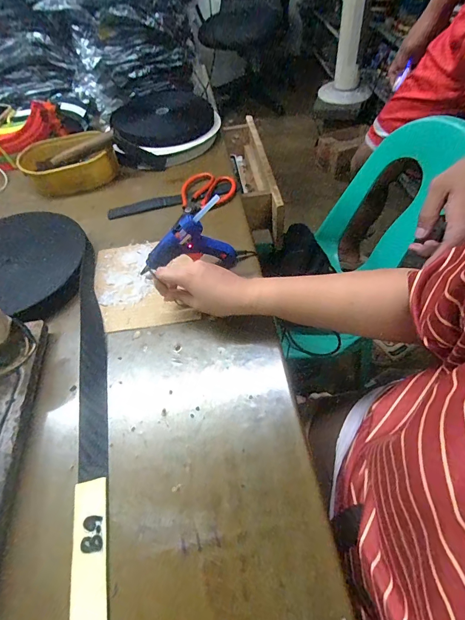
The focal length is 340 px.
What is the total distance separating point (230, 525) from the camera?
32.5 cm

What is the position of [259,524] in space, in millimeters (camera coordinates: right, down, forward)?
(26, 205, 324)

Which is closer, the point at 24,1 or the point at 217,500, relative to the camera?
the point at 217,500

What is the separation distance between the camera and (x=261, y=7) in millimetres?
2041

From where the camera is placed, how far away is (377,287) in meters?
0.387

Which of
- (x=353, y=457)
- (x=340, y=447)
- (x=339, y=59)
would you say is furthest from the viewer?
(x=339, y=59)

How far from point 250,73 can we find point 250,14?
0.993 ft

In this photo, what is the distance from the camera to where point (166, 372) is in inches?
16.79

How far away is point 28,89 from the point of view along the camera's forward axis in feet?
2.547

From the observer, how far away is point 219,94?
7.509 ft

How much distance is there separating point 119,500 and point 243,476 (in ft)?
0.419

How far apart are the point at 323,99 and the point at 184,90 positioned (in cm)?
134.2

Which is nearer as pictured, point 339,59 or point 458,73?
point 458,73

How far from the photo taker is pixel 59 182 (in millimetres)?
650

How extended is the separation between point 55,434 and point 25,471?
43mm

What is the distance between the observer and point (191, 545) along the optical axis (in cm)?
31.7

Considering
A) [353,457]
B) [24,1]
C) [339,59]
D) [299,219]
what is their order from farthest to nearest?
[299,219], [339,59], [24,1], [353,457]

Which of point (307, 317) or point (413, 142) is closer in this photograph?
point (307, 317)

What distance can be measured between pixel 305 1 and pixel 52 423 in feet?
9.157

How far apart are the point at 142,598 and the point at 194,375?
21.4 cm

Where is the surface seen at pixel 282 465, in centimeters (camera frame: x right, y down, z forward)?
(5.2, 16.3, 35.5)

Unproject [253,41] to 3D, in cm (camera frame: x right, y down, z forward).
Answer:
(13.8, -175.3, 221.1)

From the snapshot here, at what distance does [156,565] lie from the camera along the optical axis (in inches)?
12.19
